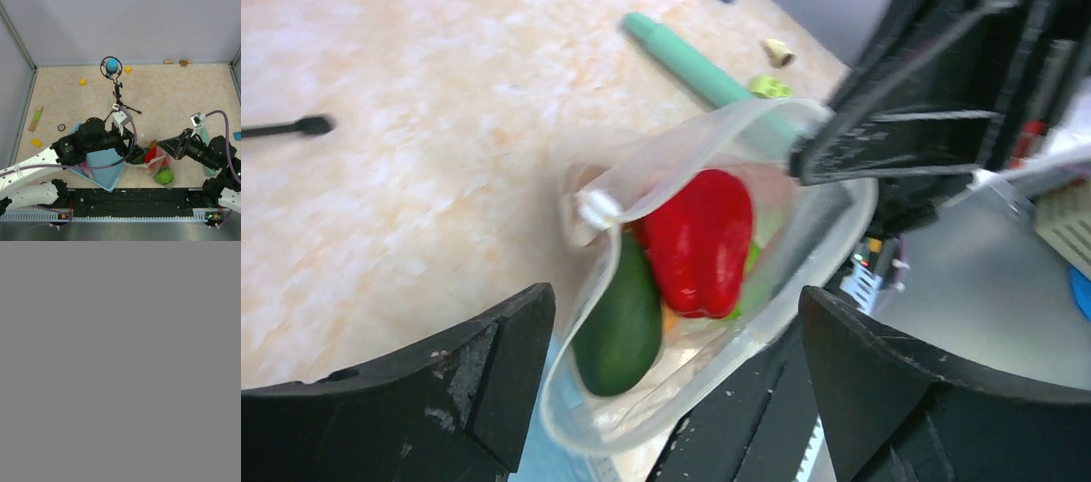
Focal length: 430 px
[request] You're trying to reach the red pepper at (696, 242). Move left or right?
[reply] The red pepper at (696, 242) lies to the gripper's right.
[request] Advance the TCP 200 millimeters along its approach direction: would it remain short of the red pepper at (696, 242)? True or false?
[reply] false
